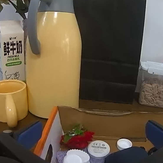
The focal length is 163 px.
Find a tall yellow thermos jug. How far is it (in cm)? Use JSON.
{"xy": [54, 58], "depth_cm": 34.2}
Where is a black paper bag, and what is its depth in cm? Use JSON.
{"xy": [110, 47], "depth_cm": 47.2}
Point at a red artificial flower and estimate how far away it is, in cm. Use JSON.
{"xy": [78, 136], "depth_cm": 27.1}
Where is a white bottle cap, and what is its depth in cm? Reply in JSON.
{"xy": [124, 144], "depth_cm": 30.0}
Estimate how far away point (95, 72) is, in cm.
49.6
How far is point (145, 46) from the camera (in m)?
0.573
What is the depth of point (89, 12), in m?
0.454
